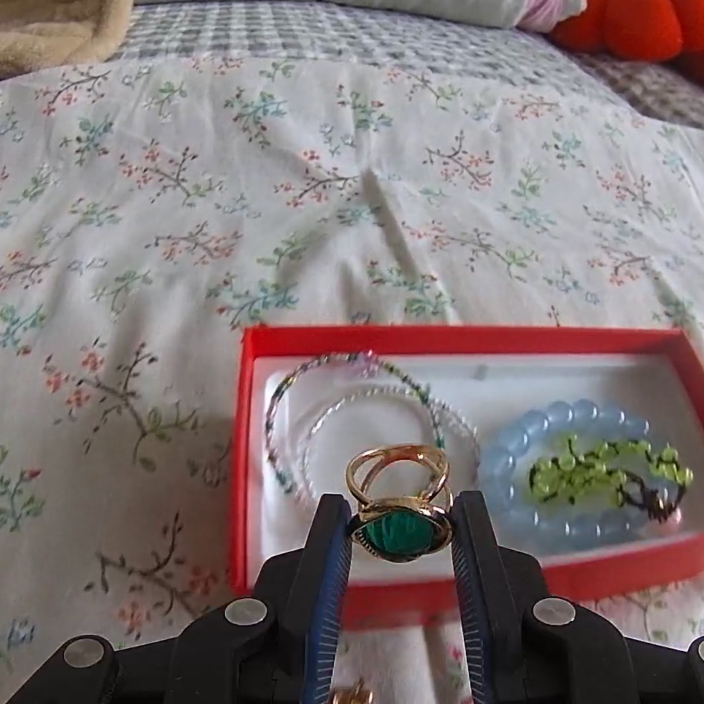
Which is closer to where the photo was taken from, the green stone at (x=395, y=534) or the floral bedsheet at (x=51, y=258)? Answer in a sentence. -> In this photo, of the green stone at (x=395, y=534) and the floral bedsheet at (x=51, y=258), the one closer to the camera is the green stone.
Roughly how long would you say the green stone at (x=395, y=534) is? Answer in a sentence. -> Measured along its longest side, the green stone at (x=395, y=534) is about 0.015 metres.
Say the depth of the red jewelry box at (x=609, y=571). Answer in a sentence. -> The camera sees the red jewelry box at (x=609, y=571) at a depth of 0.151 metres.
